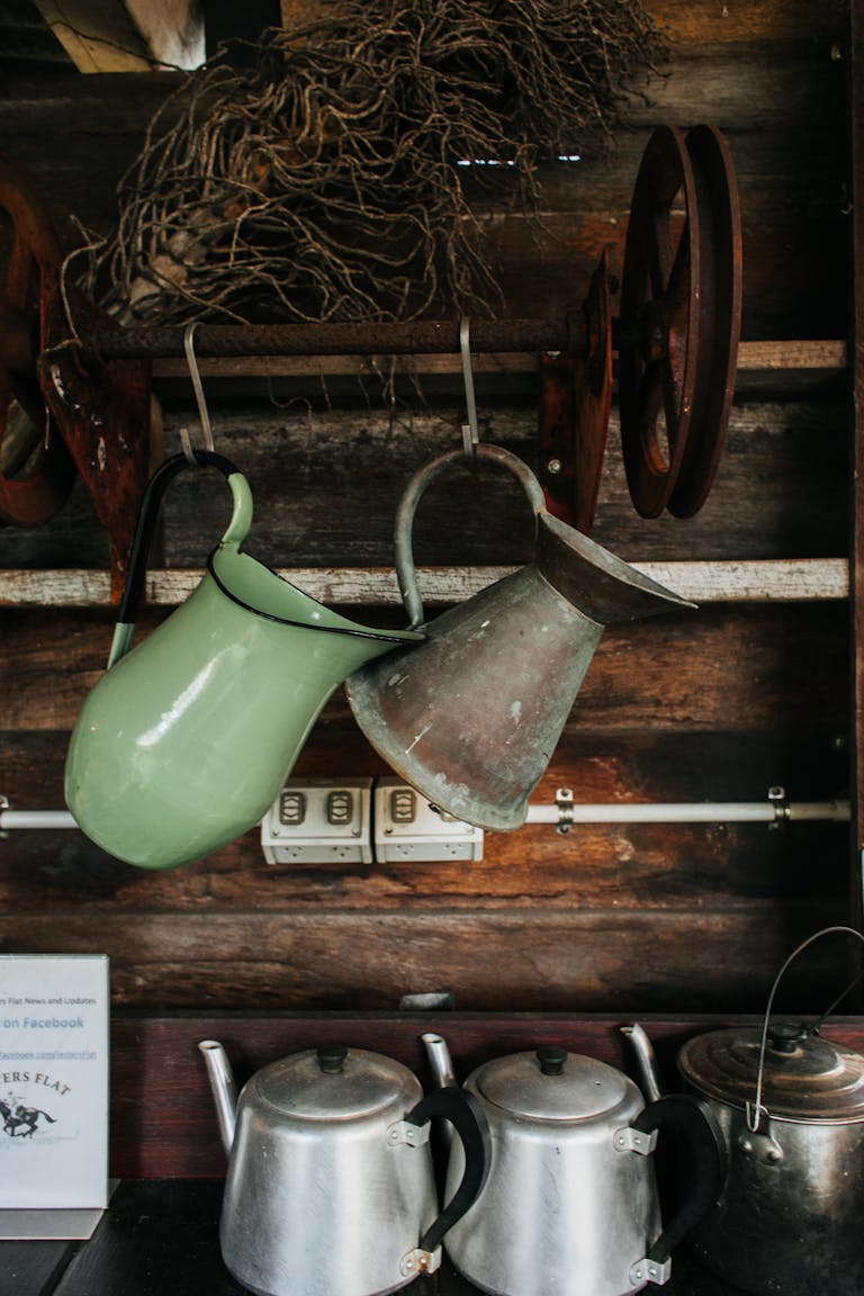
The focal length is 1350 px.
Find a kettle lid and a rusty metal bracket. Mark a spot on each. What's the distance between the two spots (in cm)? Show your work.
Kettle lid: pixel (554, 1085), depth: about 126.2 cm
Rusty metal bracket: pixel (100, 423), depth: about 135.0 cm
Offset in the image plane: about 77.8 cm
Depth offset = 135.0 - 126.2 = 8.8 cm
Distance = sqrt(offset in the image plane^2 + depth offset^2) = sqrt(77.8^2 + 8.8^2) = 78.3 cm
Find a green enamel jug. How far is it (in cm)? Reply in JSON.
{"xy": [206, 696], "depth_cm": 114.2}
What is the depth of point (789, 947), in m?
1.517
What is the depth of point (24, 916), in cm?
154.4
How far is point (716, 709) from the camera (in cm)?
154.6
